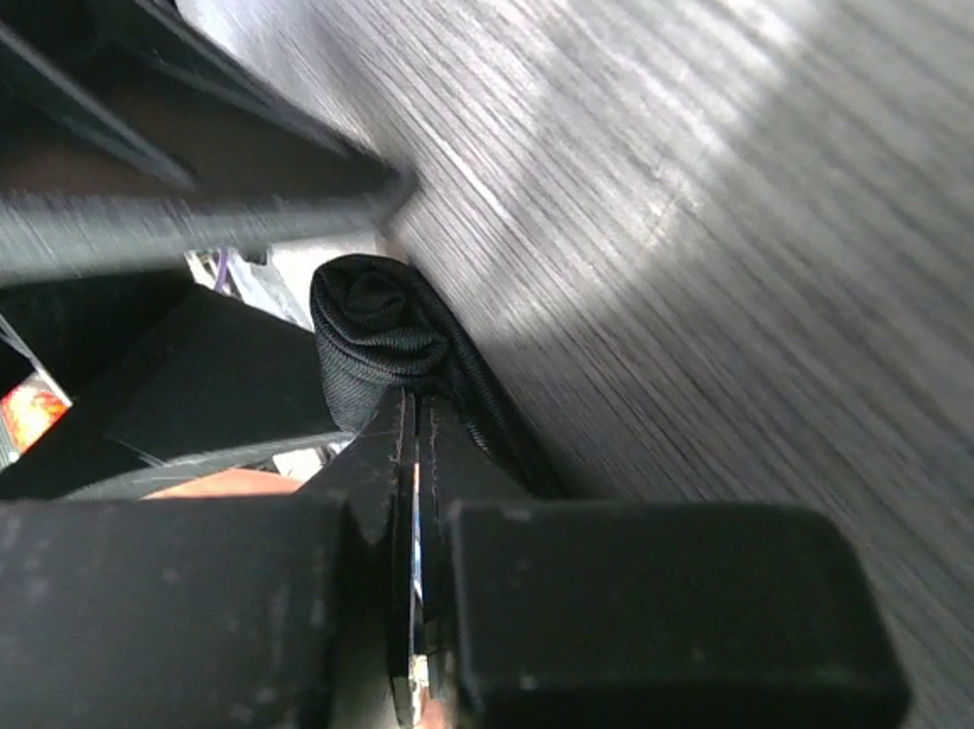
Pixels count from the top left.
Query: Left/right offset of the fabric near (387, 331) with respect to the end effector?
Result: Left 0.007 m
